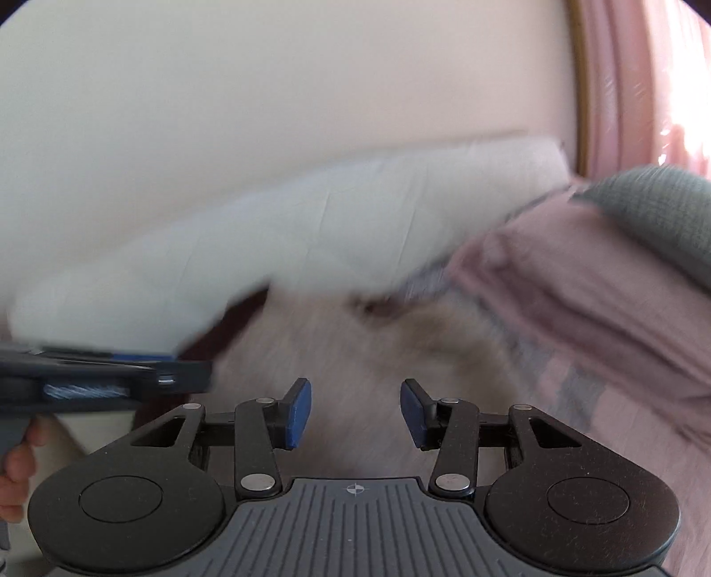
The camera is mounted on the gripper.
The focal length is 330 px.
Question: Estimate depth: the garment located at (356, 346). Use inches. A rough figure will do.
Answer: 9 inches

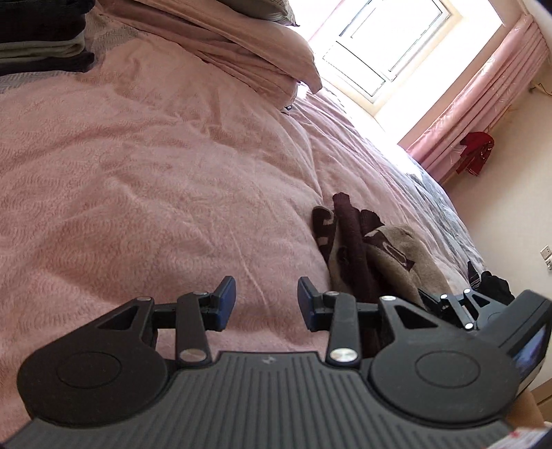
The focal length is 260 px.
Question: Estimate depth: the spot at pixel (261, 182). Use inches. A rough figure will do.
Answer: 12 inches

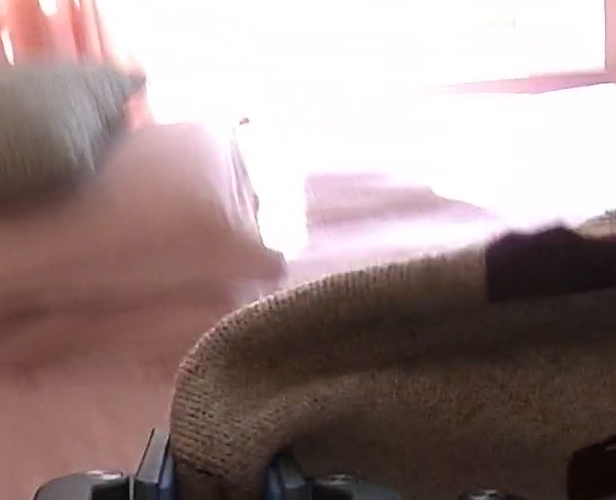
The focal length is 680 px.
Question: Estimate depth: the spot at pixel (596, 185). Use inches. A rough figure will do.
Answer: 39 inches

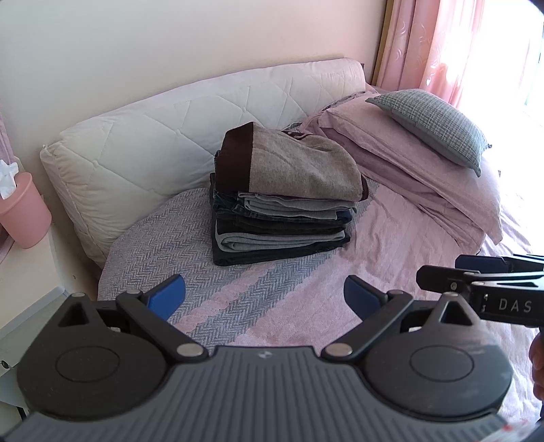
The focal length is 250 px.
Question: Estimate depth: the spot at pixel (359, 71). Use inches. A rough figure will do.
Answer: 44 inches

